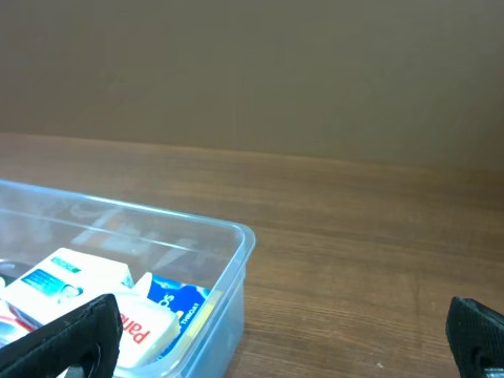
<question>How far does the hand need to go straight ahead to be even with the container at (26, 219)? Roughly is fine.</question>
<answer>9in</answer>
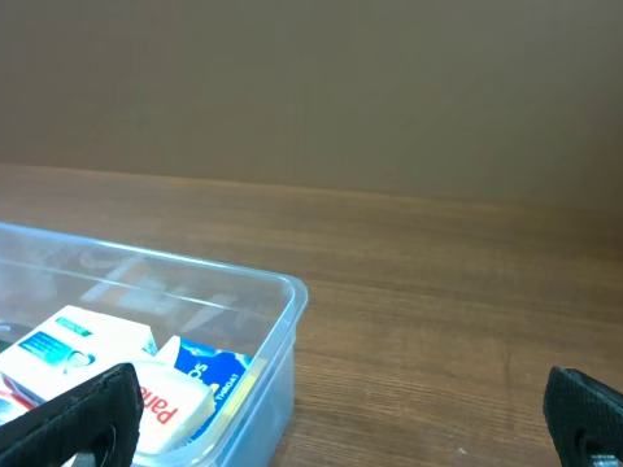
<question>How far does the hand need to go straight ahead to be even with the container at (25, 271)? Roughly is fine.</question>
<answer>9in</answer>
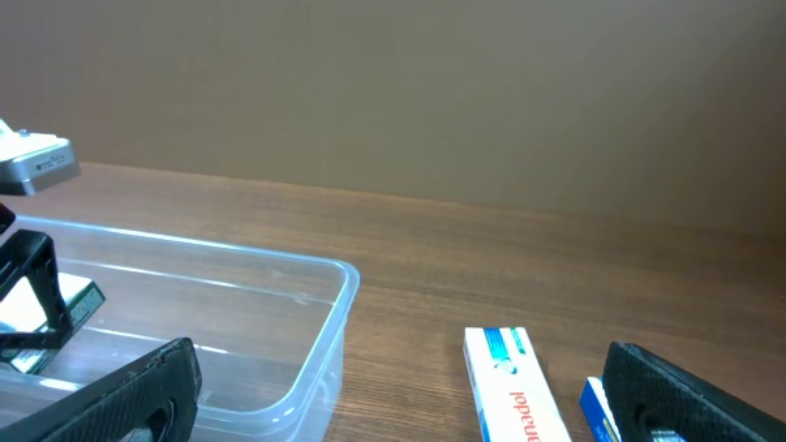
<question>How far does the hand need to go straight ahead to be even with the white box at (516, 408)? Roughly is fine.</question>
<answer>5in</answer>
